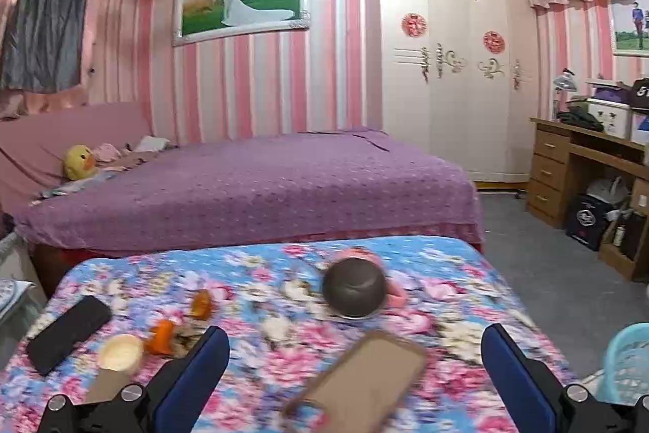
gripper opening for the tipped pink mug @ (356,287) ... 8 cm
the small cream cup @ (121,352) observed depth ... 27 cm
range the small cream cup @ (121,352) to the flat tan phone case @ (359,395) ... 27 cm
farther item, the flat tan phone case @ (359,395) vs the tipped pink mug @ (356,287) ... the tipped pink mug
